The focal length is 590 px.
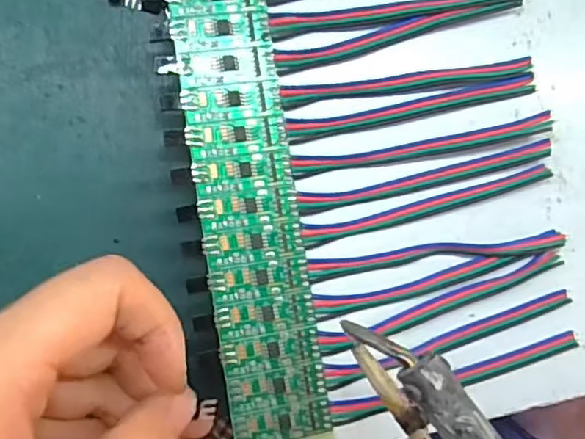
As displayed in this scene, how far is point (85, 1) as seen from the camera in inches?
8.83

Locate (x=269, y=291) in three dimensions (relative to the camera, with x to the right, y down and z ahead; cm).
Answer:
(-0.8, 2.4, 19.7)

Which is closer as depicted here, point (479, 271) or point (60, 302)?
point (60, 302)

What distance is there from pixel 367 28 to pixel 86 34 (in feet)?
0.35

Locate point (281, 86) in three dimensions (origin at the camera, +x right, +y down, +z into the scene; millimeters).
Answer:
(-4, -45, 202)

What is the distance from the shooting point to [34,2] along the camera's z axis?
222mm

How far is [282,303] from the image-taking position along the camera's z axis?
0.649 ft

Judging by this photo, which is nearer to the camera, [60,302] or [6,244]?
[60,302]

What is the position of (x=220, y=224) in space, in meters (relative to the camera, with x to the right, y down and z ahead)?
(-0.024, 0.002, 0.196)

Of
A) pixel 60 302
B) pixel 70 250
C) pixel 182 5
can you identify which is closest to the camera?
pixel 60 302

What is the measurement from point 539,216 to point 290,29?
0.11m

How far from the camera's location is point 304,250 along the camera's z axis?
0.20 m

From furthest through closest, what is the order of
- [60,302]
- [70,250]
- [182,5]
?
[70,250], [182,5], [60,302]

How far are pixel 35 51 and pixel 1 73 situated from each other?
0.01m

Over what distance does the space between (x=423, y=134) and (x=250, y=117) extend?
0.06 meters

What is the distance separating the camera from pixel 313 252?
0.659 ft

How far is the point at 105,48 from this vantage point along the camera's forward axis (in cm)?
22.5

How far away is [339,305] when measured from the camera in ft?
0.66

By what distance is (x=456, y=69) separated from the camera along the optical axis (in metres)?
0.21

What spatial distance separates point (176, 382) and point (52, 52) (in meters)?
0.14

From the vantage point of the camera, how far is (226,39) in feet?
0.65

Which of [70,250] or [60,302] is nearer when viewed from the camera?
[60,302]
